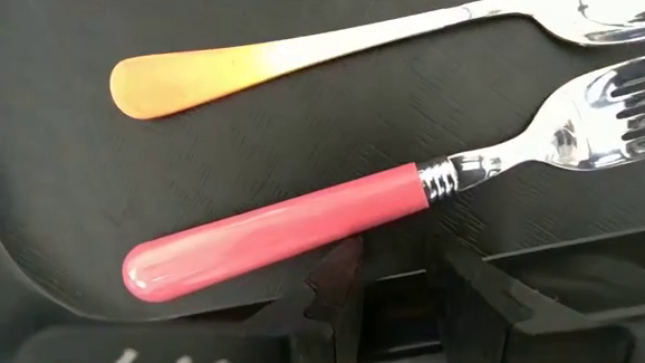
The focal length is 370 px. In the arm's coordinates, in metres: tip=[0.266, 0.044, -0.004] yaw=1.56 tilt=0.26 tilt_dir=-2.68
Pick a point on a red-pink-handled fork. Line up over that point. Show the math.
Red-pink-handled fork: pixel (333, 225)
Going straight down, the gripper lands at: (392, 253)
Offset right in the image ≈ -0.015 m
Offset up in the image ≈ 0.011 m
Image right, in the arm's axes = (cos(yaw), sin(yaw)) = (cos(1.56), sin(1.56)) = (0.011, 1.000)
Image up, in the arm's axes = (-sin(yaw), cos(yaw)) = (-1.000, 0.011)
Move = offset right × image right + offset up × image up = -0.015 × (0.011, 1.000) + 0.011 × (-1.000, 0.011) = (-0.011, -0.015) m
Goal = tip + move = (0.266, 0.044) + (-0.011, -0.015) = (0.255, 0.029) m
Distance to move = √((-0.011)² + (-0.015)²) = 0.019 m
Lined up before the move (within 0.02 m)? 0.019 < 0.02, so yes
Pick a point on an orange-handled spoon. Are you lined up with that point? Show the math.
Orange-handled spoon: pixel (311, 56)
Going straight down, the gripper lands at: (392, 253)
Offset right in the image ≈ -0.022 m
Offset up in the image ≈ 0.056 m
Image right, in the arm's axes = (cos(yaw), sin(yaw)) = (cos(1.56), sin(1.56)) = (0.011, 1.000)
Image up, in the arm's axes = (-sin(yaw), cos(yaw)) = (-1.000, 0.011)
Move = offset right × image right + offset up × image up = -0.022 × (0.011, 1.000) + 0.056 × (-1.000, 0.011) = (-0.056, -0.021) m
Goal = tip + move = (0.266, 0.044) + (-0.056, -0.021) = (0.210, 0.023) m
Distance to move = √((-0.056)² + (-0.021)²) = 0.060 m
Lined up (within 0.02 m)? 0.060 ≥ 0.02, so no
